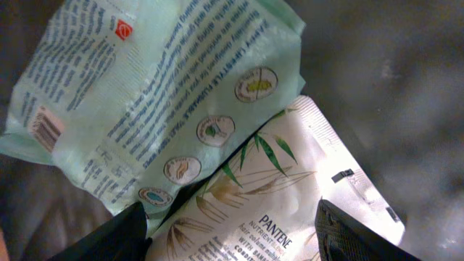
> Turning the camera which way, left or right, would fail to move the pale green printed pouch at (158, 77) toward the centre of the frame?
Right.
> To grab the barcode, should the gripper move toward the left or right side of the image?
Left.
> If one sentence says the barcode is not left of centre and another says the barcode is not right of centre, which sentence is correct, the first or the second?
The second.
> Which side of the pale green printed pouch do I nudge, right or left, so it ends up closer to the middle of the image?
Left.
